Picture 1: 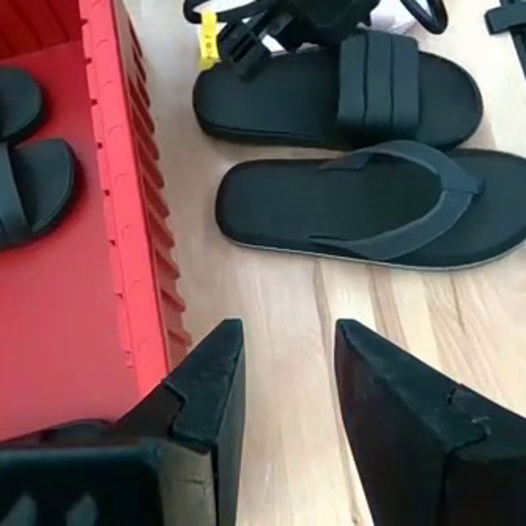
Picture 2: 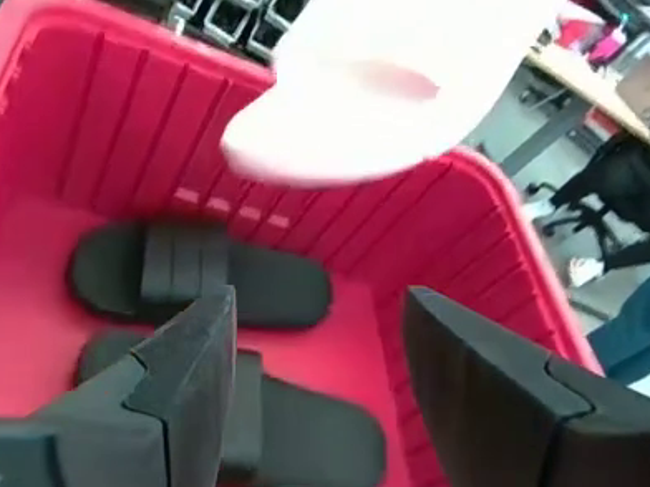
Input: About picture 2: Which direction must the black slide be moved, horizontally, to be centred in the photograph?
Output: right
